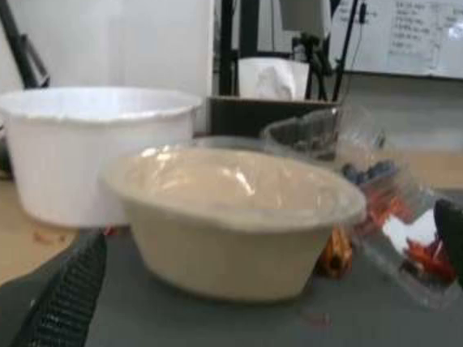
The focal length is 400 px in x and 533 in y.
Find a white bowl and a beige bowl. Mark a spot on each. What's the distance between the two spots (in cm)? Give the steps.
White bowl: at (66, 134), depth ≈ 36.3 cm
Beige bowl: at (231, 224), depth ≈ 25.1 cm
Difference in the image plane ≈ 16.3 cm
Depth difference = 36.3 - 25.1 = 11.2 cm
Distance = √(difference in the image plane² + depth difference²) = √(16.3² + 11.2²) = 19.8 cm
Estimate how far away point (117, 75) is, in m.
0.732
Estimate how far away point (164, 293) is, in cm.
31.6
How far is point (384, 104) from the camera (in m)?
2.897
